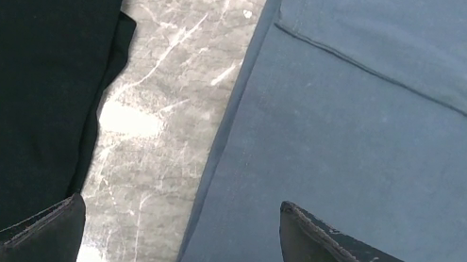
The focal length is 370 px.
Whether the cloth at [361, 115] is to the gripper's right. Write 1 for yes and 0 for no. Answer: 1
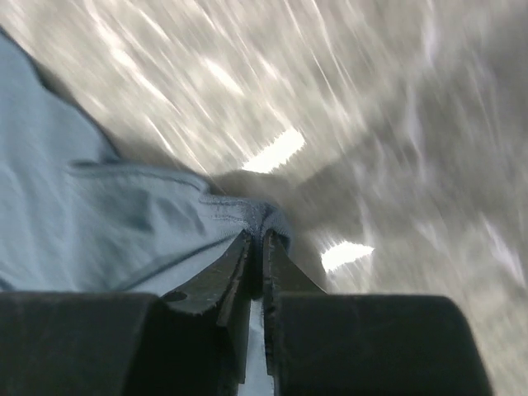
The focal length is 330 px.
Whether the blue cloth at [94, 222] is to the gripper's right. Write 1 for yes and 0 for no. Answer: 0
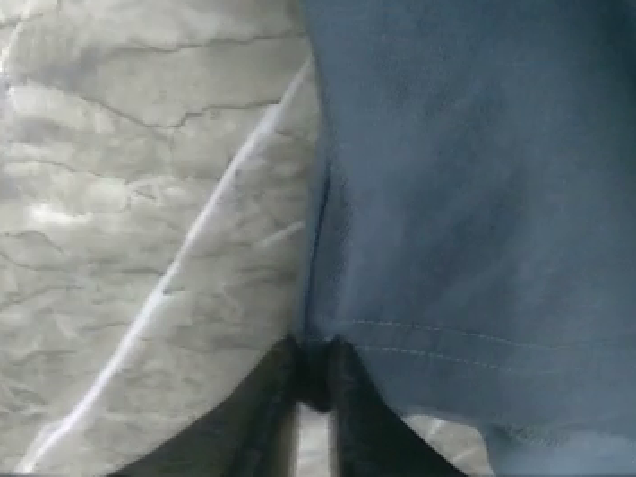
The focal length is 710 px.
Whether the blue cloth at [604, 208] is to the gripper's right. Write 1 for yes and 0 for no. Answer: 1
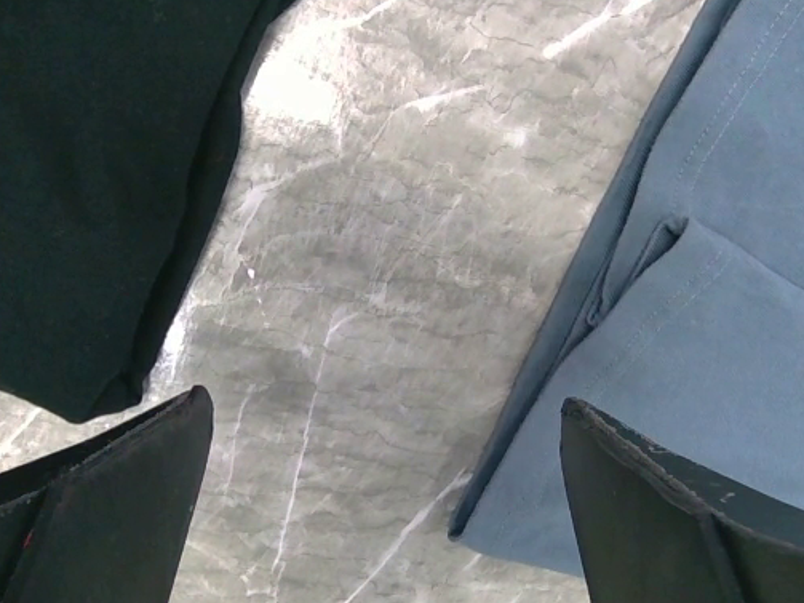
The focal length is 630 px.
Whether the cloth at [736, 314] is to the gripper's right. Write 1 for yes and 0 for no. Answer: 1
